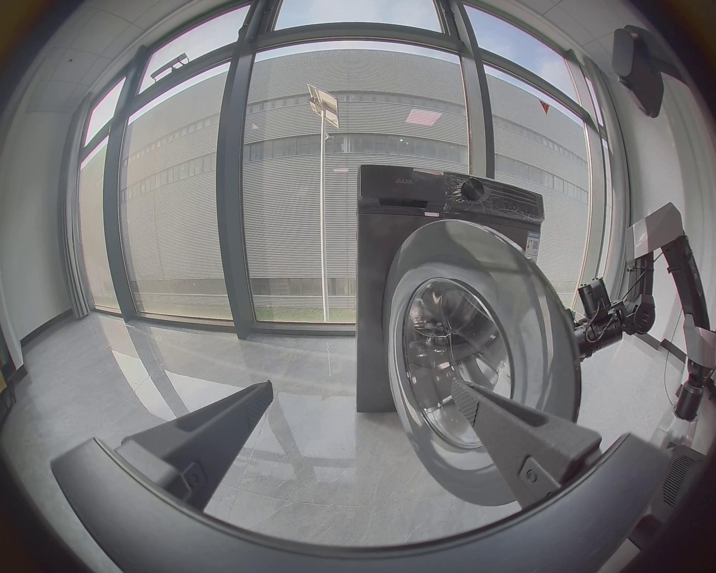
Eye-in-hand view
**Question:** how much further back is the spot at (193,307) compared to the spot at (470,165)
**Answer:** 10.0 inches

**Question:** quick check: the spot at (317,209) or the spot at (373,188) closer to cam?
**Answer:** the spot at (373,188)

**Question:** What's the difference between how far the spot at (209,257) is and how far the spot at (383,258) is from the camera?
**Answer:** 24.2 inches

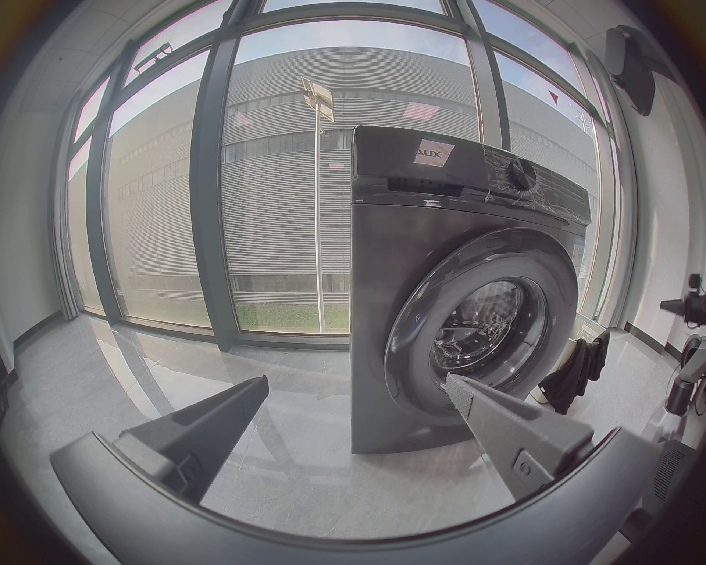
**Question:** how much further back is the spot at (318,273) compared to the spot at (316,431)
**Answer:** 15.7 inches

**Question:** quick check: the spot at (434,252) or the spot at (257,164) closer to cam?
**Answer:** the spot at (434,252)

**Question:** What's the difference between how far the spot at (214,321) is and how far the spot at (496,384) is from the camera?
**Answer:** 20.1 inches

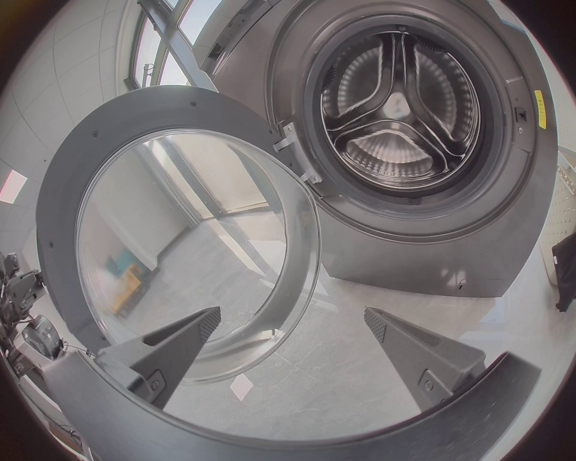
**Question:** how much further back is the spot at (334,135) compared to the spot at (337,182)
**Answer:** 7.7 inches

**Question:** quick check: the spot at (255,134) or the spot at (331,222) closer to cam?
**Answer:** the spot at (255,134)

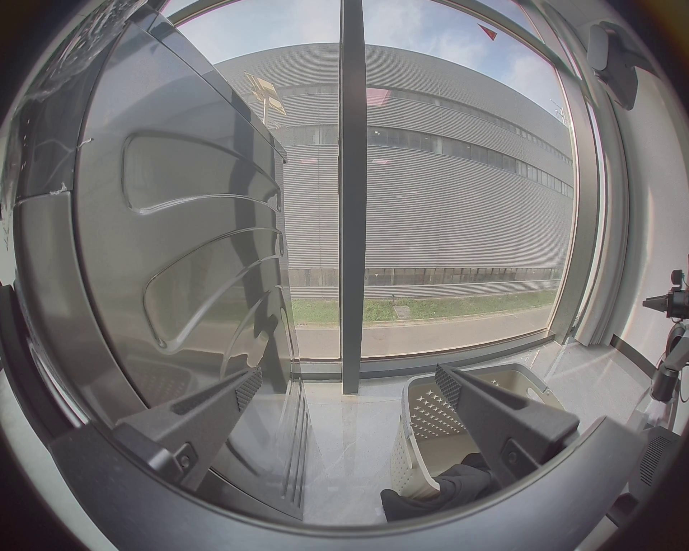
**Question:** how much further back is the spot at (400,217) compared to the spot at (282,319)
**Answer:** 12.2 inches

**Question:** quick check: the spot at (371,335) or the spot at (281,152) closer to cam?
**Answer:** the spot at (281,152)

